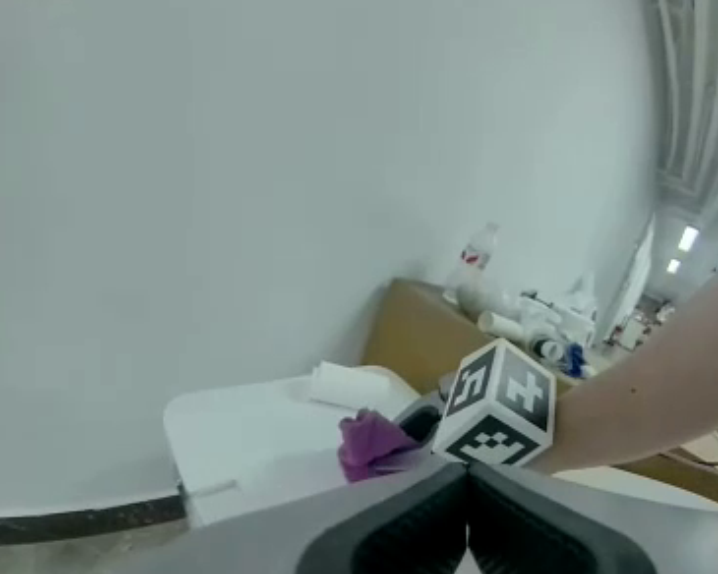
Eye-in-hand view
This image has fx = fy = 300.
The z-distance from the camera to pixel (502, 382) is 7.1 inches.
Seen from the camera, of pixel (278, 486) and pixel (388, 109) the further one is pixel (388, 109).
The distance from the camera to the cloth at (370, 445) is 10.9 inches.
Judging by eye, pixel (441, 274) is 33.1 inches from the camera.
